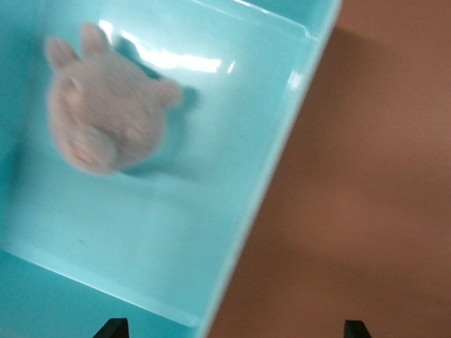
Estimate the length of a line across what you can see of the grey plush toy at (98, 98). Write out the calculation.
Physical size: about 8.2 cm
Edges: (61, 152), (126, 60)
Size in pixels = sqrt((126 - 61)^2 + (152 - 60)^2) = 113 px
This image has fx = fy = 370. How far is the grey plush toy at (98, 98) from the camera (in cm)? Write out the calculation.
Distance from the camera = focal length * physical size / size in pixels = 370 * 8.2 / 113 = 26.8 cm
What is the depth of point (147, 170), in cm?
33.1
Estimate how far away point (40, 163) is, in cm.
33.9
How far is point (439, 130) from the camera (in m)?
0.297
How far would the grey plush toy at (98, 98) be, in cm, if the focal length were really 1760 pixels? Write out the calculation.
Distance from the camera = focal length * physical size / size in pixels = 1760 * 8.2 / 113 = 127.7 cm
